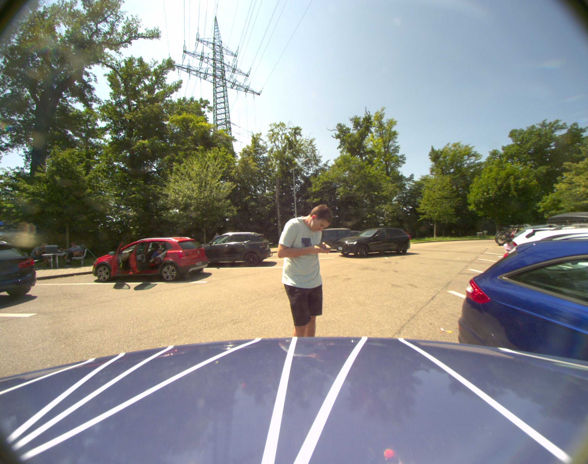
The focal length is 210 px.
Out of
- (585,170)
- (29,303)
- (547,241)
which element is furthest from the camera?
(585,170)

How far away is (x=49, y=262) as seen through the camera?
9656 mm

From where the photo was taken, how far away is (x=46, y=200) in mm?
12000

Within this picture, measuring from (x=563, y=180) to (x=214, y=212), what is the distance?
25993 mm

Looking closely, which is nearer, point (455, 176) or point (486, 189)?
point (486, 189)

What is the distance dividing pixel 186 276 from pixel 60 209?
428 inches

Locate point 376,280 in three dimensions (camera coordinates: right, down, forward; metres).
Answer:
(2.69, 1.52, 6.84)

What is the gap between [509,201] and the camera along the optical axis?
2387cm

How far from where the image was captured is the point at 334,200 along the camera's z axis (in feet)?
89.3

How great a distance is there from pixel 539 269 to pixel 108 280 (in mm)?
9965

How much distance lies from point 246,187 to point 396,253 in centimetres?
2088

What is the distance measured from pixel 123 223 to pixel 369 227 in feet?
101

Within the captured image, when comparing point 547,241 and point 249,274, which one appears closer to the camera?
point 547,241

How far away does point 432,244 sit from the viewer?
19814 millimetres

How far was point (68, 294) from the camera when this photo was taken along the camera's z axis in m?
6.22

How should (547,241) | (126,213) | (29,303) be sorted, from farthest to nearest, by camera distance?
(126,213) > (29,303) > (547,241)

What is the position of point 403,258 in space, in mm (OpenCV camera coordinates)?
(5978, 1357, 11440)

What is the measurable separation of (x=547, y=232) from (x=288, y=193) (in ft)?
82.1

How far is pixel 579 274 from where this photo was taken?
4.20 feet

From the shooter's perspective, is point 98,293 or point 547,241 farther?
point 98,293

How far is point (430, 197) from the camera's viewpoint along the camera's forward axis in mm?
27137

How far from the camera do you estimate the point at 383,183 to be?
29303mm

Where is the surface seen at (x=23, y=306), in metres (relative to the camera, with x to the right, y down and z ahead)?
(-6.99, 1.85, 5.31)
